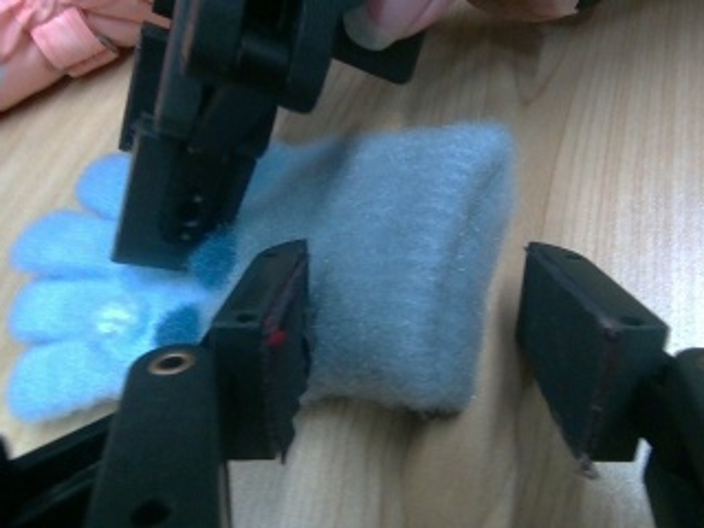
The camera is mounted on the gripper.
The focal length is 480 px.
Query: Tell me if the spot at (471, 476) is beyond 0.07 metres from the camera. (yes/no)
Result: yes
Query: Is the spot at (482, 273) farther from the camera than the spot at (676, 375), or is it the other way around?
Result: spot at (482, 273)
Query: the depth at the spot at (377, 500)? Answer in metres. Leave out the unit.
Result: 0.098
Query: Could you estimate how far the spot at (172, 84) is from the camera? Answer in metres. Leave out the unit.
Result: 0.076
